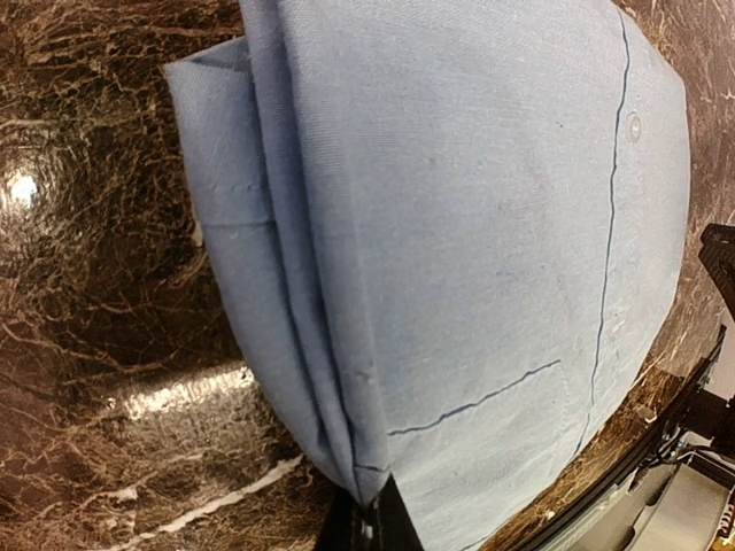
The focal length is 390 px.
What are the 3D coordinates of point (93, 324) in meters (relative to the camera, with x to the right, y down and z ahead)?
(-0.076, 0.014, 0.095)

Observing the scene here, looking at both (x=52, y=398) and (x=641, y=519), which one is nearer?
(x=52, y=398)

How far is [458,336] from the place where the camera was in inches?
5.26

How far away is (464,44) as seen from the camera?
4.19 inches

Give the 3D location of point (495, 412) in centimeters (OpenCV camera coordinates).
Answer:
(6.0, 5.9, 15.7)

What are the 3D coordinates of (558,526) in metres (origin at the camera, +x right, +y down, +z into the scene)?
(0.201, 0.249, 0.303)

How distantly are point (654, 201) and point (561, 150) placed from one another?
11.7 cm

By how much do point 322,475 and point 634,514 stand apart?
757 millimetres

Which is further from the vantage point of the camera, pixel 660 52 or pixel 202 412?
pixel 660 52

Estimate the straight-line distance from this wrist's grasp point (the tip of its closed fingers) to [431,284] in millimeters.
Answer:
63

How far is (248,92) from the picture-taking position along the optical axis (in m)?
0.084

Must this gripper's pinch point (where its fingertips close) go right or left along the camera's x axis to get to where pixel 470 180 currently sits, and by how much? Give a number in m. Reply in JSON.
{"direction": "right", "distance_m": 0.033}

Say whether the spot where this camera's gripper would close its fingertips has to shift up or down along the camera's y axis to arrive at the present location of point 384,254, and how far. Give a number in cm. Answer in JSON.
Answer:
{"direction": "up", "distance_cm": 6.0}

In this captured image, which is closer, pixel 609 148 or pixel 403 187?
pixel 403 187

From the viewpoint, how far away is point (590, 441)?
26.5 cm

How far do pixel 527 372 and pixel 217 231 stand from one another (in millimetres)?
141

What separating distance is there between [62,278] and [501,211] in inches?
5.47

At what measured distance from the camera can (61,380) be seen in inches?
3.68

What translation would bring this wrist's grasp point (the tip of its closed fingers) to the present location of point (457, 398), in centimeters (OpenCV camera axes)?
(3.6, -0.8, 5.0)

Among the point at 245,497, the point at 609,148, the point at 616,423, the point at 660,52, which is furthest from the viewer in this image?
the point at 616,423

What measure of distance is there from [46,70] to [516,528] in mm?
374

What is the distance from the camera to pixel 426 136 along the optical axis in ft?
0.356

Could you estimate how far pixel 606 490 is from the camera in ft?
1.120

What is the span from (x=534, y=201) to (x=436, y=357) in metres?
0.068

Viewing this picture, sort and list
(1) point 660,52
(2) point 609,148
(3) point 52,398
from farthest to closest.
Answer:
(1) point 660,52 → (2) point 609,148 → (3) point 52,398

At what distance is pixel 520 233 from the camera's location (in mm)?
135

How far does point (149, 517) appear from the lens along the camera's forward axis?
117 mm
